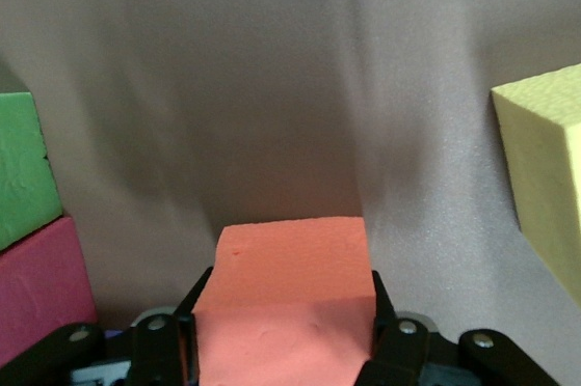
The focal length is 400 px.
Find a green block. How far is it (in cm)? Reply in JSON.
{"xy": [14, 172], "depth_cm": 16.3}
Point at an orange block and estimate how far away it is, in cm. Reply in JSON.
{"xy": [290, 297], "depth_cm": 12.4}
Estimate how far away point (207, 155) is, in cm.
17.1
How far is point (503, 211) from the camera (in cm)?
16.3
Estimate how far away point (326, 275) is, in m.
0.13
